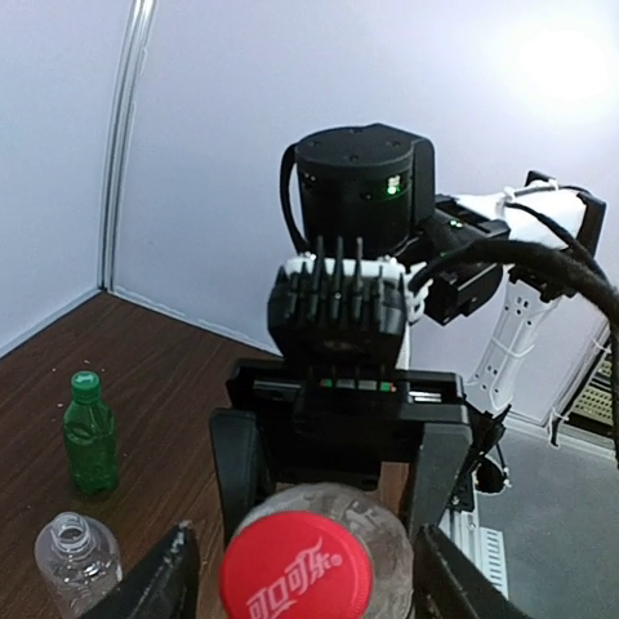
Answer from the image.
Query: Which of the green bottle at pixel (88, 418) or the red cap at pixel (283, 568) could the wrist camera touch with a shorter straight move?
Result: the red cap
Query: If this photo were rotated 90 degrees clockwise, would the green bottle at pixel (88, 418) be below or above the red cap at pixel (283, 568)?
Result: above
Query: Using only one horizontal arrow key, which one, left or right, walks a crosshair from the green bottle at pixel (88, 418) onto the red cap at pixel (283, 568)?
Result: right
